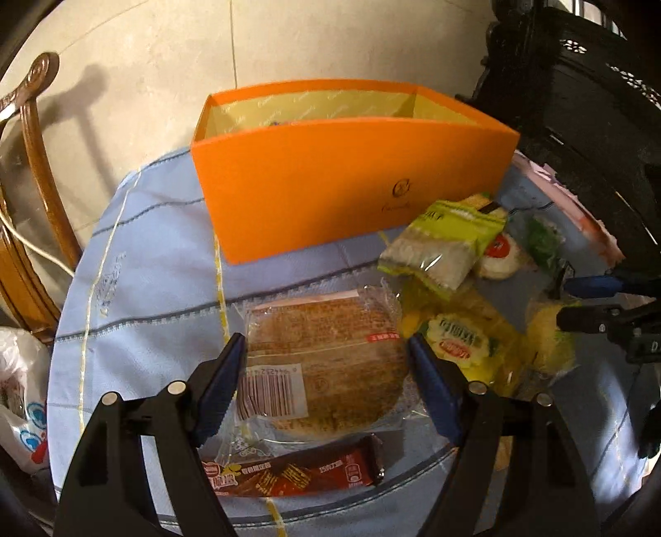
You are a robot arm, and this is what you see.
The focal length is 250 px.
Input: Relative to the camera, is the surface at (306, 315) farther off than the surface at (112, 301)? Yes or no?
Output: no
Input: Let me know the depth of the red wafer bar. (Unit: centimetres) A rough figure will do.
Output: 11
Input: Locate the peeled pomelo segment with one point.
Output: not visible
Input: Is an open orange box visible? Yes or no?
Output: yes
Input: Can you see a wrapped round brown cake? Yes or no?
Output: yes
